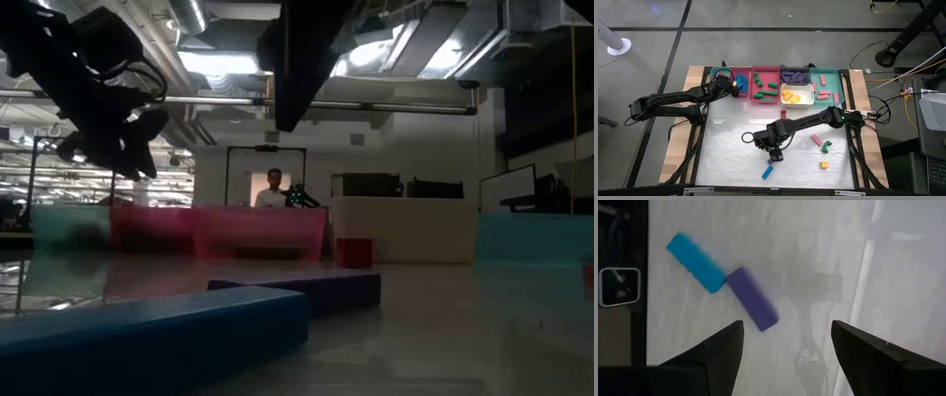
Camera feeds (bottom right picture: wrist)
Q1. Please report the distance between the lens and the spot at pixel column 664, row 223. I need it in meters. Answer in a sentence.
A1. It's about 0.216 metres away.

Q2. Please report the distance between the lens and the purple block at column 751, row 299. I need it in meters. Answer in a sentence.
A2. It's about 0.203 metres away.

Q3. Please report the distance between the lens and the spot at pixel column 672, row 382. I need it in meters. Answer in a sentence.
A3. It's about 0.042 metres away.

